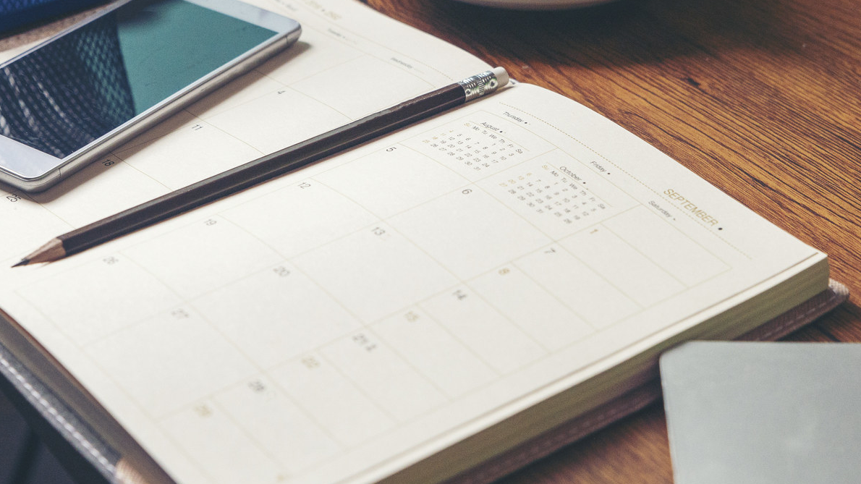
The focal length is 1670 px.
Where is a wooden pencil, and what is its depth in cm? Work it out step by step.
Location: (268, 164)
Opposite edges: (16, 265), (508, 77)
Size in the image = √((508 - 16)² + (265 - 77)²) = 527 px
Physical size ≈ 17.0 cm
Depth = focal length · physical size / size in the image = 1670 · 17.0 / 527 = 53.9 cm
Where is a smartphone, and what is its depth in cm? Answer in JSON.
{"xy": [98, 85], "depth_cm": 57.9}
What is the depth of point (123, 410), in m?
0.45
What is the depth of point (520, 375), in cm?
46.3
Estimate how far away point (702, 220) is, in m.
0.52
